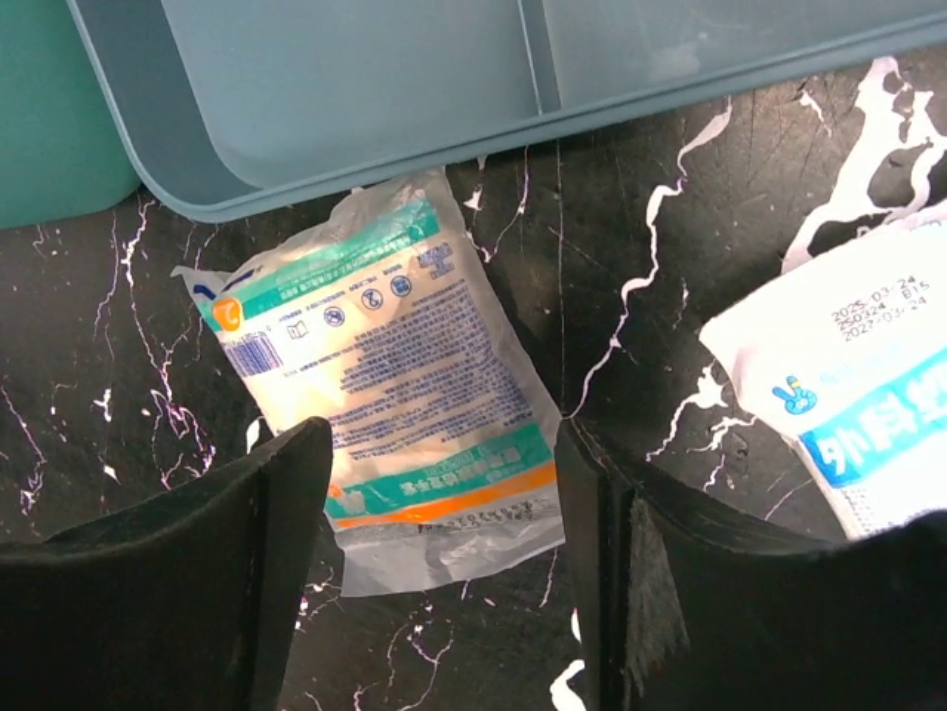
### How big is the gap between the gripper tips and the white gauze packet near x=366, y=325? Reply in plain English.
The gap between the jaw tips and the white gauze packet near x=366, y=325 is about 0.033 meters.

